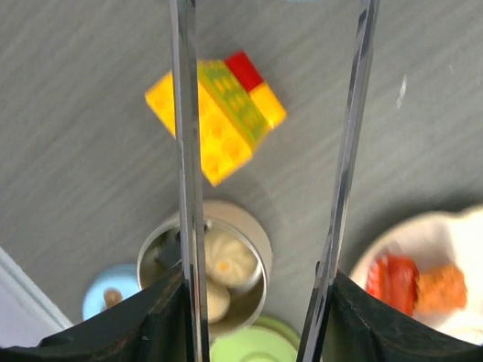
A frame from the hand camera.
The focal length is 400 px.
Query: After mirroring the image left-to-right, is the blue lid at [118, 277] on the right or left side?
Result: right
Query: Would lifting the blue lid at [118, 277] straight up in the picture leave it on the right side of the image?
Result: no
